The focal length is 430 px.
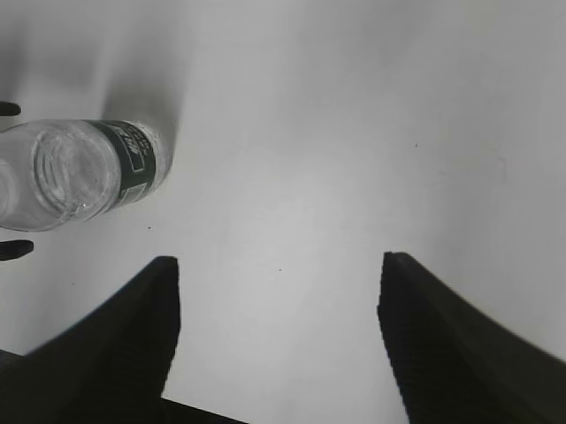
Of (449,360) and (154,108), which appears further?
(154,108)

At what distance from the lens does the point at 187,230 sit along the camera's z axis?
1.119ft

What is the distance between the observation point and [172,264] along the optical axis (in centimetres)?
11.2

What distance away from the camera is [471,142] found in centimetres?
30.7

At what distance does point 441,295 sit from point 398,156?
23.2 centimetres

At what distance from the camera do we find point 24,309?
370mm

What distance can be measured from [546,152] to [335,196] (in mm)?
148

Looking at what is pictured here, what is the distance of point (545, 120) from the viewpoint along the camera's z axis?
299mm

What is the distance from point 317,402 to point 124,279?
0.187m

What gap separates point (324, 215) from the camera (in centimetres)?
32.8

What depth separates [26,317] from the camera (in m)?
0.371

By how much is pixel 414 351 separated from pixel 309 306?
9.94 inches

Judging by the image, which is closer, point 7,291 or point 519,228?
point 519,228

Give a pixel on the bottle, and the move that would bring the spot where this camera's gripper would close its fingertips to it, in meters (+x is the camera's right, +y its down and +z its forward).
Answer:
[84,172], offset (-0.098, -0.037, 0.094)

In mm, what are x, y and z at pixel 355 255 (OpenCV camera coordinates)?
(54, 46, 331)

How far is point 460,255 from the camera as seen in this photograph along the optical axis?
1.059 ft

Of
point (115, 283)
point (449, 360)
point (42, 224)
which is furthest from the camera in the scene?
point (115, 283)

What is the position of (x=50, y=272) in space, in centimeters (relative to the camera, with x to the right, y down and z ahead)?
(-19.3, 6.3, 36.1)
